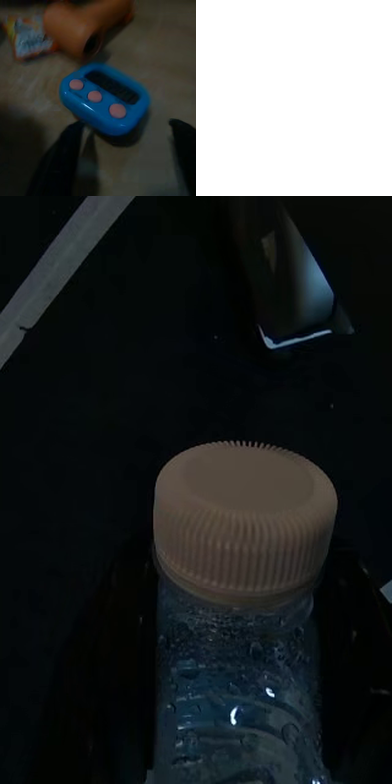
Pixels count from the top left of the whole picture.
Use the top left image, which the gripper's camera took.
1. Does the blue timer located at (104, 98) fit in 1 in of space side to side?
Nope
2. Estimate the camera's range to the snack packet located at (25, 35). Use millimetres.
Around 170 mm
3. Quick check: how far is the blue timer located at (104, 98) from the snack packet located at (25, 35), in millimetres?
Around 118 mm
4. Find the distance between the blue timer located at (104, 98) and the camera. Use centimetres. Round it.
Around 12 cm
